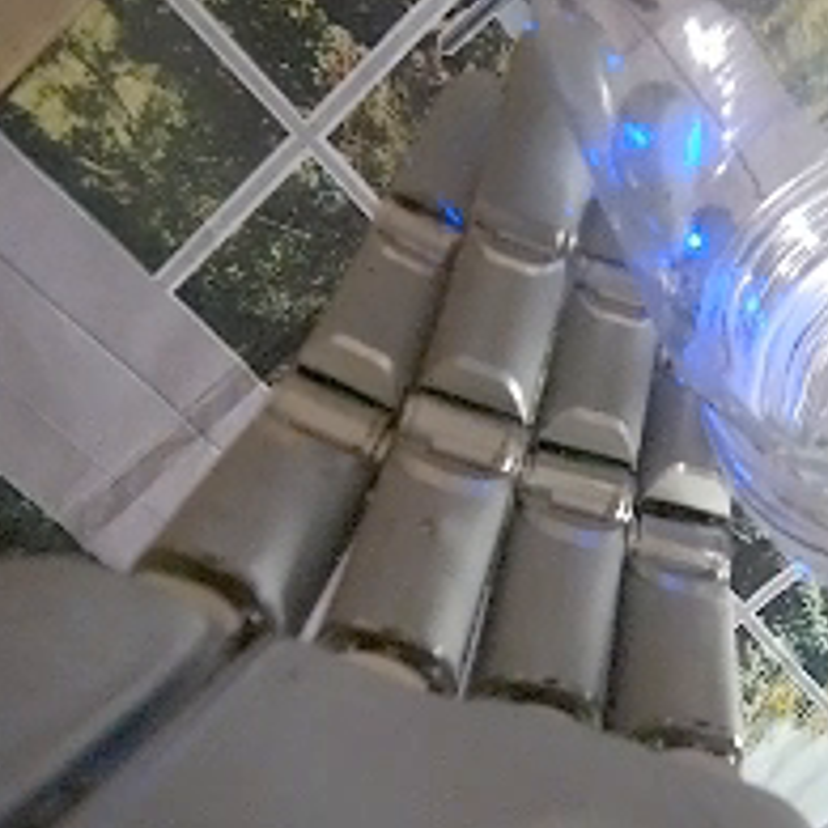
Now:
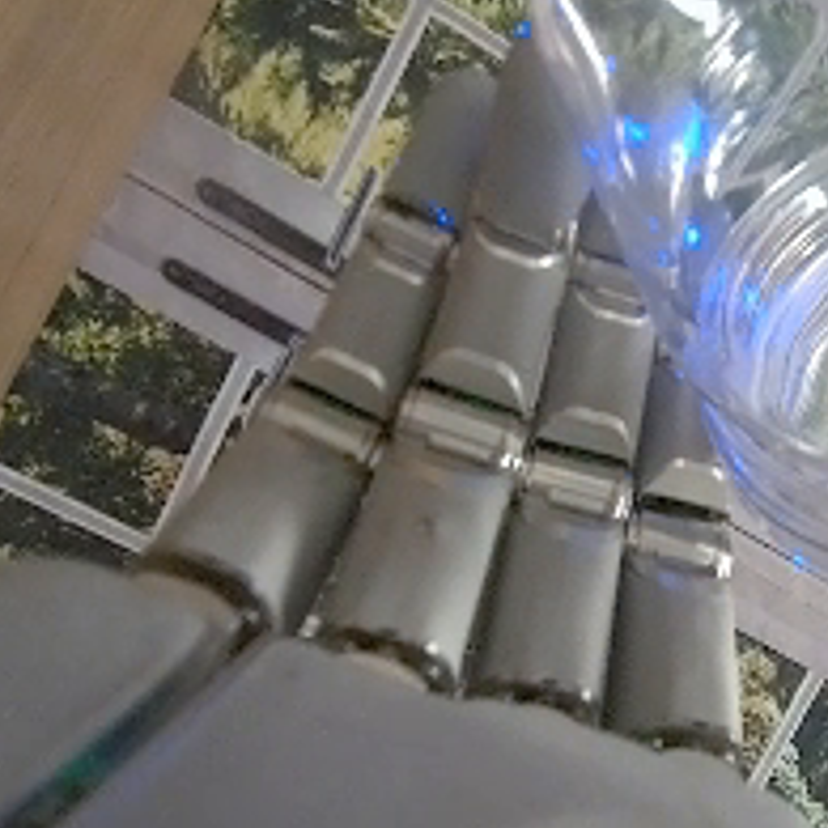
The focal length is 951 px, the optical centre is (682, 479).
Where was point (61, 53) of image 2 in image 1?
out of view
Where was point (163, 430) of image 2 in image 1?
[355, 14]
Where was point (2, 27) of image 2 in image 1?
out of view
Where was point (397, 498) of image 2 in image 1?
moved
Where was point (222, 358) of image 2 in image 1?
out of view
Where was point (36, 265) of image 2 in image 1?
out of view
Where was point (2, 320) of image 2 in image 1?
out of view
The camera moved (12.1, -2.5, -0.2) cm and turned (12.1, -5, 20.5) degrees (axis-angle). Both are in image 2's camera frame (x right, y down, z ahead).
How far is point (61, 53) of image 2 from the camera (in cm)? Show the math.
Same point in image 1: out of view, so can't triangulate
Depth by eye: about 40.6 cm
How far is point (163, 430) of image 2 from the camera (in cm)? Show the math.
Same point in image 1: (355, 14)
Lens distortion: small, but non-square pixels can throw off triangulation
Depth by eye: about 53.9 cm
